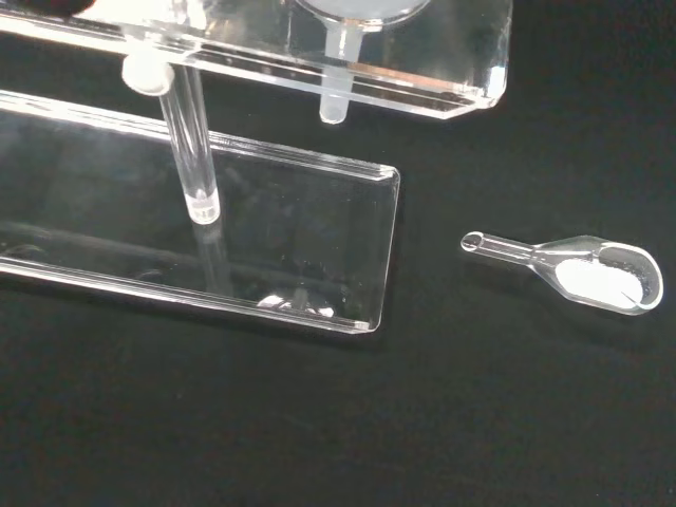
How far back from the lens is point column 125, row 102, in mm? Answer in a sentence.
Point column 125, row 102 sits about 359mm away.

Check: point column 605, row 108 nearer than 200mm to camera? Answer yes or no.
No

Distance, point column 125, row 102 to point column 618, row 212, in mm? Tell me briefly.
Roughly 283mm.

